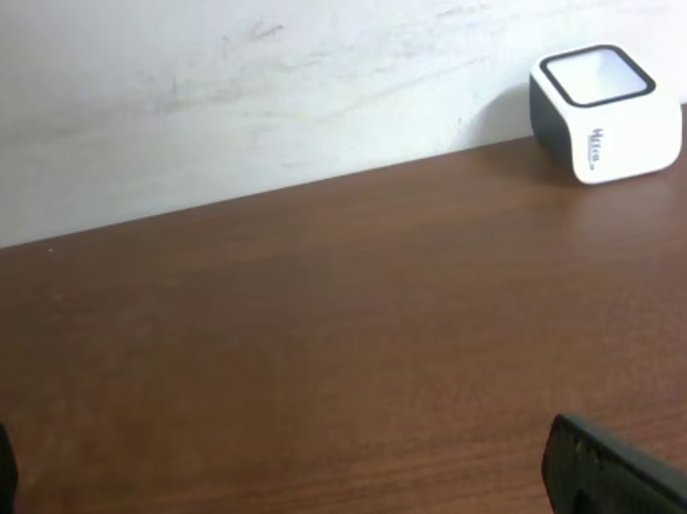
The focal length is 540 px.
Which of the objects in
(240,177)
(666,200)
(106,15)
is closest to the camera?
(666,200)

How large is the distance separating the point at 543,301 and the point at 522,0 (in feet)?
1.10

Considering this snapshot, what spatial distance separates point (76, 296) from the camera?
50.5 cm

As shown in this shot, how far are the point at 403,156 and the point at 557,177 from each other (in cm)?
17.0

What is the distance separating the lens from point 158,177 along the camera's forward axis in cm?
61.9

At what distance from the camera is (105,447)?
33.1cm

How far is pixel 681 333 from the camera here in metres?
0.34

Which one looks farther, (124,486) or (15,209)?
(15,209)

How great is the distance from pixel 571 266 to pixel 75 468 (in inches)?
14.35

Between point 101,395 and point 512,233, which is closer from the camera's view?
point 101,395

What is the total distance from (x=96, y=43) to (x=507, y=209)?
1.463ft

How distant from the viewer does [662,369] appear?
12.38 inches

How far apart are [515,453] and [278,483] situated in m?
0.12

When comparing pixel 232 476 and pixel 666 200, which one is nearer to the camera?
pixel 232 476

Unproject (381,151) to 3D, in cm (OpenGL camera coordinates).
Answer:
(4.1, 12.0, -62.0)

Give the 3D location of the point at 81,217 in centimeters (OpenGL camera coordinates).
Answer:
(-32.6, 5.0, -63.9)

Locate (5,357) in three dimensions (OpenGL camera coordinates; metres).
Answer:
(-0.293, -0.088, -0.435)

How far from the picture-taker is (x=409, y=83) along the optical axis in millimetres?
585

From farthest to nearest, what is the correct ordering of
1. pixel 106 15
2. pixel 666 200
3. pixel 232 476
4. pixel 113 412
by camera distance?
pixel 106 15, pixel 666 200, pixel 113 412, pixel 232 476

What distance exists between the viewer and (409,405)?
32.2cm

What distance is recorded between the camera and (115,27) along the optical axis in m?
0.53

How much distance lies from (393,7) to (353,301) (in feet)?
1.03

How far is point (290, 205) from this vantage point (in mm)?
586
